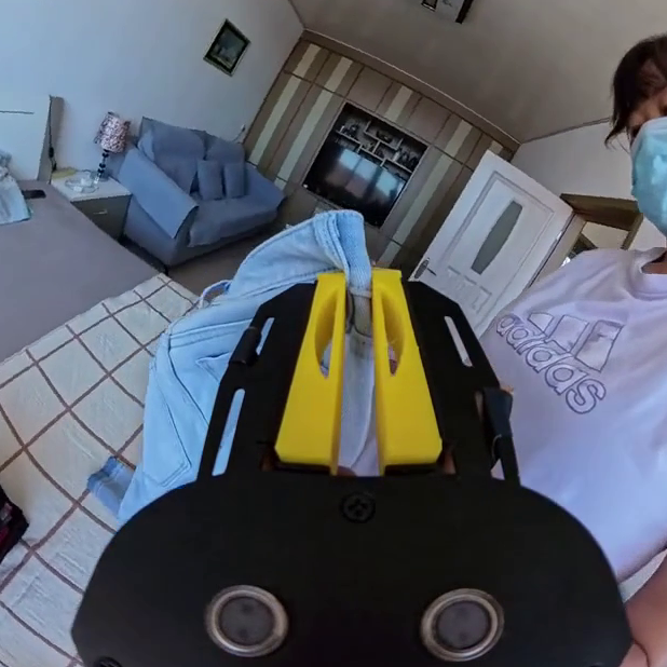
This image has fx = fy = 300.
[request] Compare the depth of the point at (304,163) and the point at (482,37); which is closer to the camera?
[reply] The point at (482,37)
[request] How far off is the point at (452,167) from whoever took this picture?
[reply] 13.7 feet
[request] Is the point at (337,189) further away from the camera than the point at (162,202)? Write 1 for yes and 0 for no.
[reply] 1
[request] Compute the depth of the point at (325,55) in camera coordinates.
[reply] 11.4 feet
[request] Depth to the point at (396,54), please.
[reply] 9.9 feet
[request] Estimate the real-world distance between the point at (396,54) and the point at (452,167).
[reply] 6.6 feet
